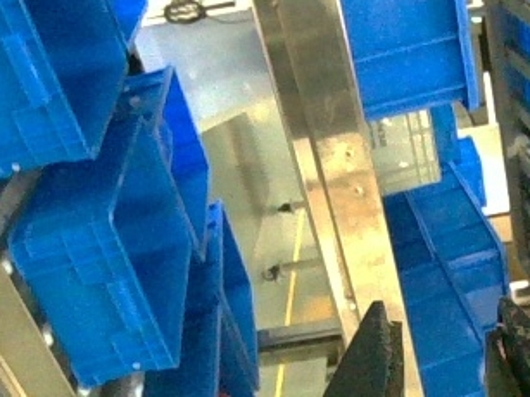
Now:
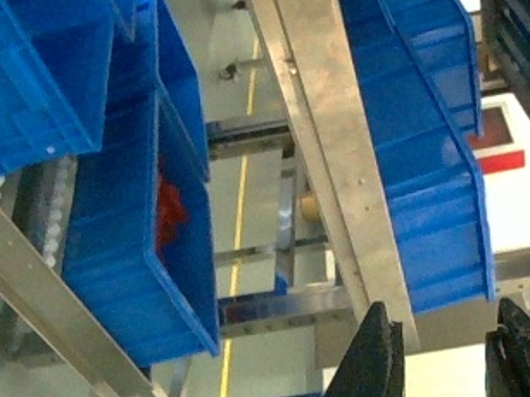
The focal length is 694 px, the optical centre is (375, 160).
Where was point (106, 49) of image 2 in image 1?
[183, 270]
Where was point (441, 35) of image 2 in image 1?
[476, 259]
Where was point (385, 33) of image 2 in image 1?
[427, 258]
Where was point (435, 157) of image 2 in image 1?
[474, 379]
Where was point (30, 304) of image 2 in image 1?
out of view
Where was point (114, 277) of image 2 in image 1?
out of view
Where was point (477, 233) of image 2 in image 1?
out of view
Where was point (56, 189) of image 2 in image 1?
out of view
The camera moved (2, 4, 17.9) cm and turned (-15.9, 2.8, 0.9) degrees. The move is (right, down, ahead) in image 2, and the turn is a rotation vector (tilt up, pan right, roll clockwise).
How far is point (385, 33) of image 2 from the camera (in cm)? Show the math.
Same point in image 1: (427, 258)
Lens distortion: small
Corrected for the turn = (427, 258) rotated by (15.9, -2.8, -0.9) degrees = (393, 64)
Shift in y = 64 - 33 = 31 px
Pixels from centre = 64 - 160 = -96 px
Depth = (focal length * move down - pixels from centre * move ahead) / shift = (694 * 4 - (-96) * 17.9) / 31 = (2776 - (-1718.4)) / 31 = 4494.4 / 31 = 145.0 cm
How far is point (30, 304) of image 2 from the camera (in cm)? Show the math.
Same point in image 1: out of view, so can't triangulate
Estimated depth: about 114.3 cm
